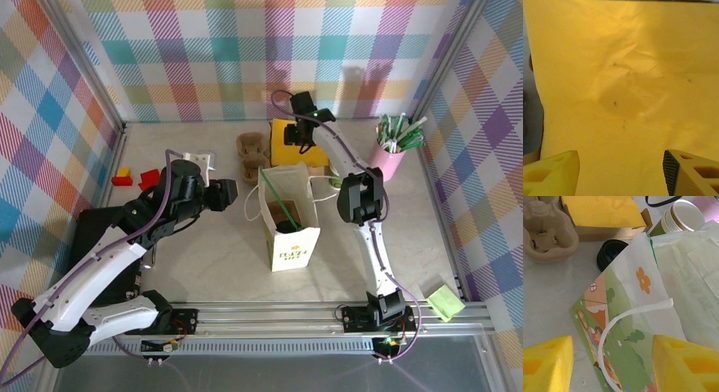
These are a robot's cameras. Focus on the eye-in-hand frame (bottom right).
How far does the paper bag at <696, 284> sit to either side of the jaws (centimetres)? Right by 11.8 cm
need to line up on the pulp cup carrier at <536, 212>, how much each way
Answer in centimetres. Left by 14.1 cm, up by 0.2 cm
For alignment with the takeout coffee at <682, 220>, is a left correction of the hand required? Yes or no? No
